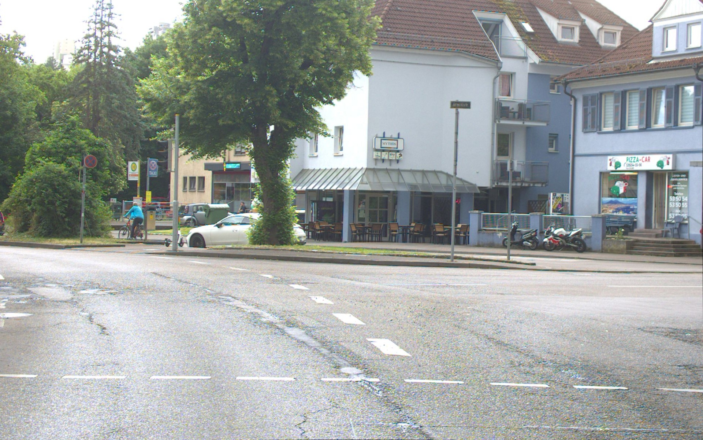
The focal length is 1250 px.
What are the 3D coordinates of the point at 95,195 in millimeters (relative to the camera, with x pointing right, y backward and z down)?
(-8167, -40398, -635)

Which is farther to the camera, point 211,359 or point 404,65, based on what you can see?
point 404,65

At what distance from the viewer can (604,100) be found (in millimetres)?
53578

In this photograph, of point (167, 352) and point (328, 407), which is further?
point (167, 352)

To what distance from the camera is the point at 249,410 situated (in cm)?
892

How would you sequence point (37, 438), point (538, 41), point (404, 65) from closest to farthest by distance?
point (37, 438)
point (404, 65)
point (538, 41)

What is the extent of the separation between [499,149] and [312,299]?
1579 inches

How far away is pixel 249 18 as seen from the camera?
3314 centimetres

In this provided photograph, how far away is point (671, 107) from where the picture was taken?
50.2 meters

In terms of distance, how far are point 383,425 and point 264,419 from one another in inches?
32.1

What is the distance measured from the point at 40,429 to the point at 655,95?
148 ft

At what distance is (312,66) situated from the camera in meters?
39.2

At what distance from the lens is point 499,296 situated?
71.8 feet

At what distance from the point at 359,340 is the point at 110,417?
5.40 meters

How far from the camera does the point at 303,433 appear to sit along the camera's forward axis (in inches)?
322

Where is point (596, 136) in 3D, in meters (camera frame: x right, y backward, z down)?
(10.65, -54.09, -3.37)

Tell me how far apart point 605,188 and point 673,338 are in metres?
38.9

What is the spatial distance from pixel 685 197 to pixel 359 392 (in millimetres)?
41427

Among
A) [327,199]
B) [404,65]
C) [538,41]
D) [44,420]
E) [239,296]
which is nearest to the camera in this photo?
[44,420]

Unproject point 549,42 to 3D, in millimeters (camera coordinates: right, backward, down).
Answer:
(9751, -61163, -8378)

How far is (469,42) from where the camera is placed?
5850cm

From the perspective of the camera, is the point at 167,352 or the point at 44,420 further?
the point at 167,352

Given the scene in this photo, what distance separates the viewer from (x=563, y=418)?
8.99 meters
